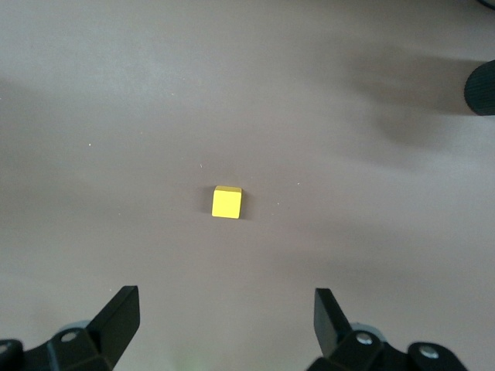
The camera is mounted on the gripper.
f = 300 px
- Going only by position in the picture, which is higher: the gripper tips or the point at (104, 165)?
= the point at (104, 165)
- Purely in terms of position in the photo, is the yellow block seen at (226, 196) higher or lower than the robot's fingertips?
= higher
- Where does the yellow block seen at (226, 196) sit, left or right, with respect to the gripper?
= left
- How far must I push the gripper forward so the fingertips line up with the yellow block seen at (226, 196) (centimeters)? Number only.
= 39
